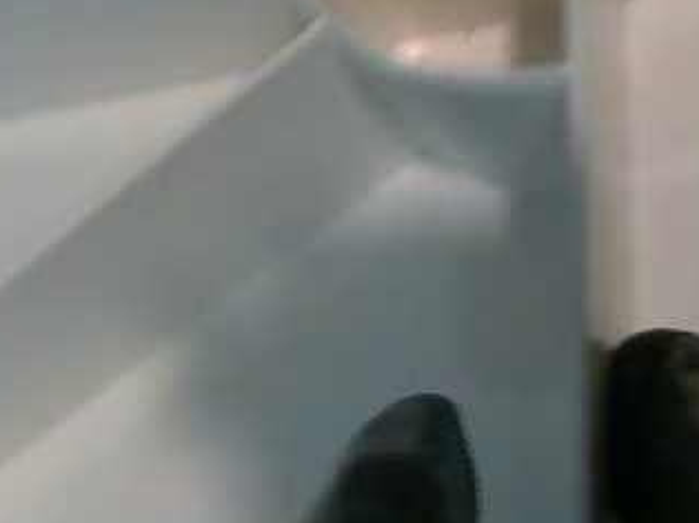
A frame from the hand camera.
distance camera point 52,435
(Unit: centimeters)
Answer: 16.0
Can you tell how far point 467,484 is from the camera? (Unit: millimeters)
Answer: 81
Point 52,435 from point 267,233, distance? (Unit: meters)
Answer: 0.055
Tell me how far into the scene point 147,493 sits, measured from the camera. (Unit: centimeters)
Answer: 14.8
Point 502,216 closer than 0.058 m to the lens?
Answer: no
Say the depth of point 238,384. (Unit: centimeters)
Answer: 14.5
